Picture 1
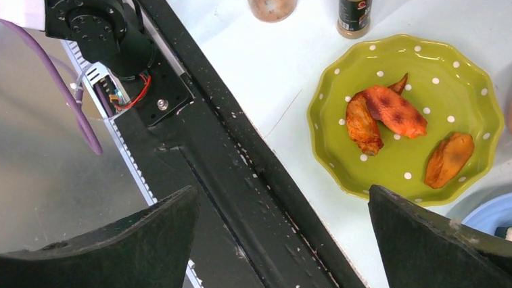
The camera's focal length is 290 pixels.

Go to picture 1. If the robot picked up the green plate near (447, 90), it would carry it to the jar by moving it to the left in the frame.
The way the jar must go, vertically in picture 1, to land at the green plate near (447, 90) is down.
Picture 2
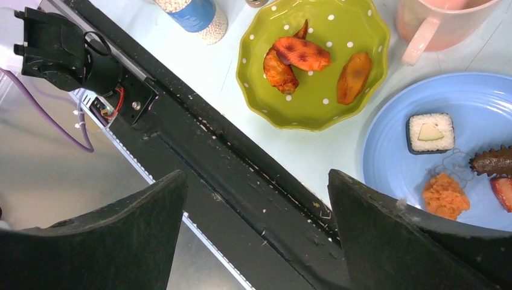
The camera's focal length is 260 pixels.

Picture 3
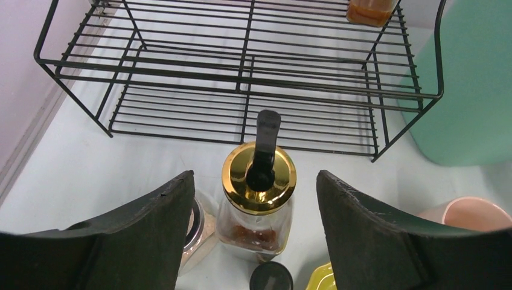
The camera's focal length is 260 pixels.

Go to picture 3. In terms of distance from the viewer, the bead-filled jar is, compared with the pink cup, closer.
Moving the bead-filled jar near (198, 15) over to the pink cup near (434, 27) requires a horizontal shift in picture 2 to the right.
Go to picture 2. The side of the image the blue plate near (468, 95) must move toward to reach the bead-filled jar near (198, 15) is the left.
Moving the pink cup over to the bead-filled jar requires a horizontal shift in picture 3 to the left.
